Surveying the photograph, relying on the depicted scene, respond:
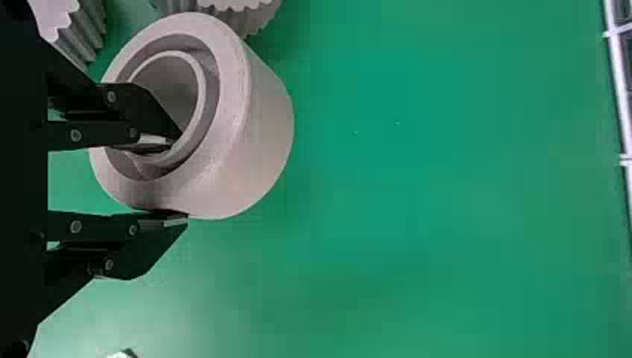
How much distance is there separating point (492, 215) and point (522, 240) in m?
0.054

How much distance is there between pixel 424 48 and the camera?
0.307 m

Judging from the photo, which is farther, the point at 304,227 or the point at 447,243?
the point at 447,243

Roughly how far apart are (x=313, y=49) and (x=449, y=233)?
0.702ft

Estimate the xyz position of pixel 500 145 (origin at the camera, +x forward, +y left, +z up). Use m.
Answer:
(0.341, -0.195, 0.039)

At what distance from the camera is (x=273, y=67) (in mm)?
255

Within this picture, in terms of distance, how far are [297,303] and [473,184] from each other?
0.211 m

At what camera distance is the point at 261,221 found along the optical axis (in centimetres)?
25.2

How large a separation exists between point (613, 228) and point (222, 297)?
0.486 m

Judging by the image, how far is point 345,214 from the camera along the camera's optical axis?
277 millimetres

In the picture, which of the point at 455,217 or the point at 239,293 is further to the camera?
the point at 455,217

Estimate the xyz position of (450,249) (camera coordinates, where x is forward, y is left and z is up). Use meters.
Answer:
(0.316, -0.131, -0.067)

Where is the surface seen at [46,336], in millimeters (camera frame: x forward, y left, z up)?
(202, 171, -98)

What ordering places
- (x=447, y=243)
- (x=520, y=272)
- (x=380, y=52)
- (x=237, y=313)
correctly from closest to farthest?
(x=237, y=313) → (x=380, y=52) → (x=447, y=243) → (x=520, y=272)

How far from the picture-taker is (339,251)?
27.4cm

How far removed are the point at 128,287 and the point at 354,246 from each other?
17.2 cm

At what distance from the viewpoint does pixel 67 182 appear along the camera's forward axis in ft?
0.719

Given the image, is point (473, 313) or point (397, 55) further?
point (473, 313)

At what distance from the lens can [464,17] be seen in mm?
324

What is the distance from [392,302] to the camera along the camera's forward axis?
29.3 centimetres

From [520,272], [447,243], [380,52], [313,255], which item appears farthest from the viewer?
[520,272]

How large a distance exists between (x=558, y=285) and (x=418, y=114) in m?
0.272

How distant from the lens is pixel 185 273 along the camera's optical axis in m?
0.232
